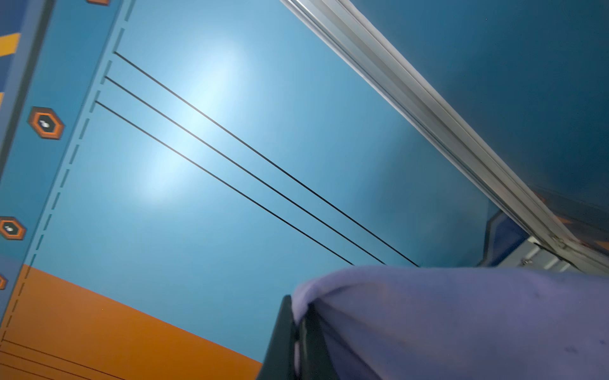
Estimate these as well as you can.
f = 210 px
Question: Estimate depth: the spot at pixel (341, 77).
A: 1.518 m
B: 0.318 m
C: 0.694 m
D: 3.319 m
Answer: B

Question: Need depth of the spot at pixel (408, 215) from the camera.
A: 0.401 m
B: 0.090 m
C: 0.190 m
D: 0.848 m
Answer: A

Question: For my depth test, please say which of the spot at pixel (174, 144) and the spot at pixel (490, 58) is the farther object.
A: the spot at pixel (490, 58)
B: the spot at pixel (174, 144)
Answer: B

